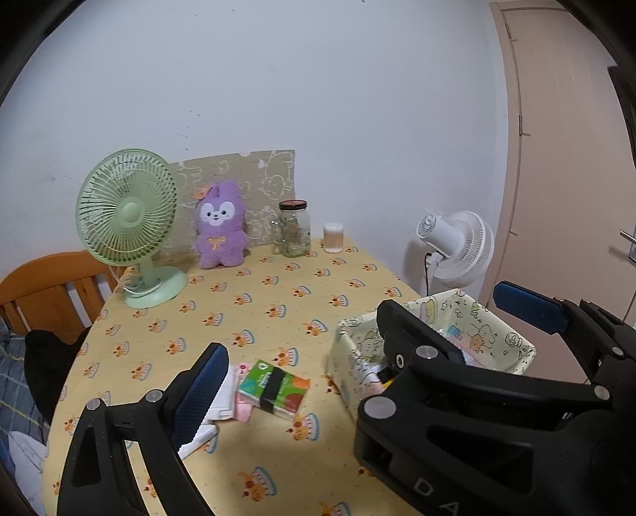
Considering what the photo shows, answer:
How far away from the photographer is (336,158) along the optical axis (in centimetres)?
67.3

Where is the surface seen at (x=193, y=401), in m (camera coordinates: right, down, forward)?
(-0.048, 0.047, 0.076)

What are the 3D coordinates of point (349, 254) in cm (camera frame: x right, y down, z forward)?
(7.9, -6.3, 65.6)

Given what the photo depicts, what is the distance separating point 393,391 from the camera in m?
0.057

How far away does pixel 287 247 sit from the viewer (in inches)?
24.57

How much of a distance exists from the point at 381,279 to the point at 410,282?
53.8 cm

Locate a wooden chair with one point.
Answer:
[44,285]

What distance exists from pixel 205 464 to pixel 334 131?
2.594 feet

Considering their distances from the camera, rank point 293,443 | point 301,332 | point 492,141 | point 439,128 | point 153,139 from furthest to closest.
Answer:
point 492,141 → point 439,128 → point 153,139 → point 301,332 → point 293,443

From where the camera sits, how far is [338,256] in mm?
644

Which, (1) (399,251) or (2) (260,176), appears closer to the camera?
(2) (260,176)

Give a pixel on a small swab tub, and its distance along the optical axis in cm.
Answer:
[333, 237], 64.9 cm

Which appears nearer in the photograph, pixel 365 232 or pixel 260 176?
pixel 260 176

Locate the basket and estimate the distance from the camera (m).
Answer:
(512, 337), 0.220 m

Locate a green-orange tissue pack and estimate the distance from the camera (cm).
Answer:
[273, 386], 25.7 cm

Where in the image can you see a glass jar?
(294, 228)

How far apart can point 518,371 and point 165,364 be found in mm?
453

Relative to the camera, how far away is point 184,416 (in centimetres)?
6.8

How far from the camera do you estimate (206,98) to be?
46.7 cm

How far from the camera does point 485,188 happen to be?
923 mm

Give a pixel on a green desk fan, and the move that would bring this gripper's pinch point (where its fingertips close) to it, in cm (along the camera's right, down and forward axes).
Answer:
[127, 210], offset (-32.3, -14.8, 17.4)

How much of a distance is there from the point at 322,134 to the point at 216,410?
2.296 feet

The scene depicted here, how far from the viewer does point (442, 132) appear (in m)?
0.731
